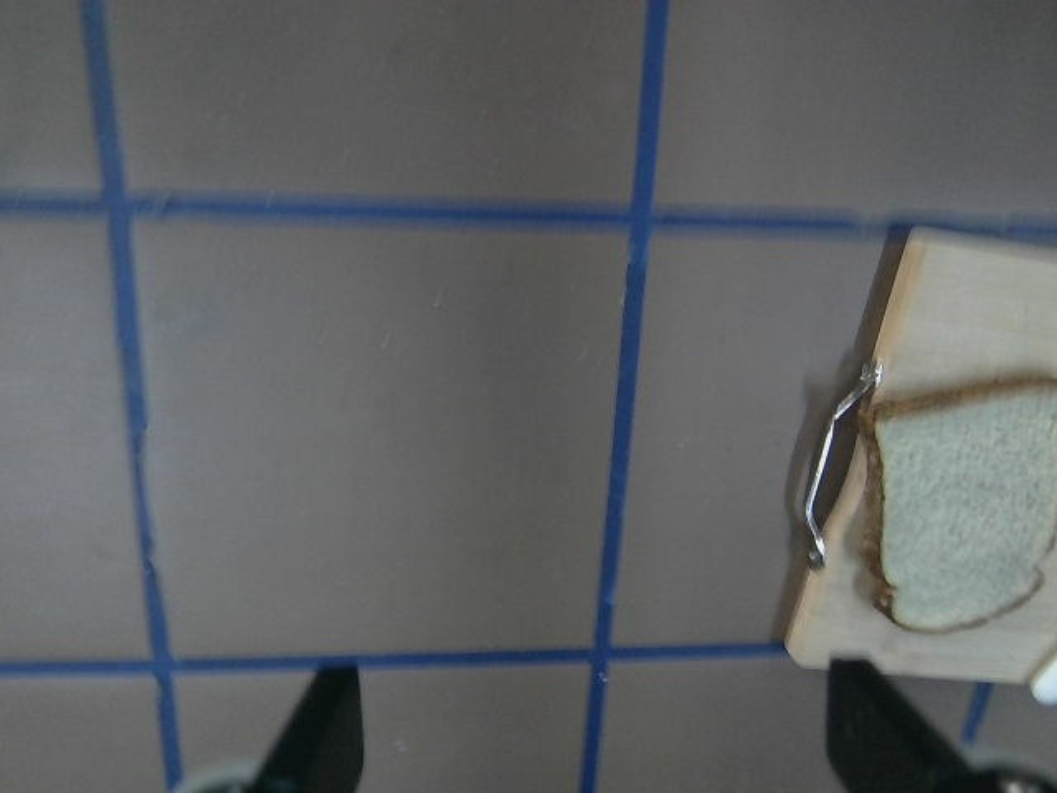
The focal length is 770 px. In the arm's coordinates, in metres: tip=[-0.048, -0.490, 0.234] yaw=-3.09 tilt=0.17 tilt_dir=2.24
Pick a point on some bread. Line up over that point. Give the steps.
Bread: pixel (960, 461)
Where the gripper would land: (510, 400)
Gap right in the image ≈ 0.239 m
Gap up in the image ≈ -0.044 m
Image right, in the arm's axes = (cos(yaw), sin(yaw)) = (cos(-3.09), sin(-3.09)) = (-0.999, -0.052)
Image up, in the arm's axes = (-sin(yaw), cos(yaw)) = (0.052, -0.999)
Move = gap right × image right + gap up × image up = 0.239 × (-0.999, -0.052) + (-0.044) × (0.052, -0.999) = (-0.241, 0.032) m
New position = tip + move = (-0.048, -0.490) + (-0.241, 0.032) = (-0.289, -0.458) m
Distance to move = √((-0.241)² + 0.032²) = 0.243 m
Already lined up (within 0.02 m)? 0.243 ≥ 0.02, so no
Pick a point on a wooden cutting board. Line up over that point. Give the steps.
Wooden cutting board: pixel (970, 314)
Where the gripper would land: (510, 400)
Gap right in the image ≈ 0.235 m
Gap up in the image ≈ 0.035 m
Image right, in the arm's axes = (cos(yaw), sin(yaw)) = (cos(-3.09), sin(-3.09)) = (-0.999, -0.052)
Image up, in the arm's axes = (-sin(yaw), cos(yaw)) = (0.052, -0.999)
Move = gap right × image right + gap up × image up = 0.235 × (-0.999, -0.052) + 0.035 × (0.052, -0.999) = (-0.233, -0.047) m
New position = tip + move = (-0.048, -0.490) + (-0.233, -0.047) = (-0.281, -0.537) m
Distance to move = √((-0.233)² + (-0.047)²) = 0.238 m
Already lined up (within 0.02 m)? 0.238 ≥ 0.02, so no
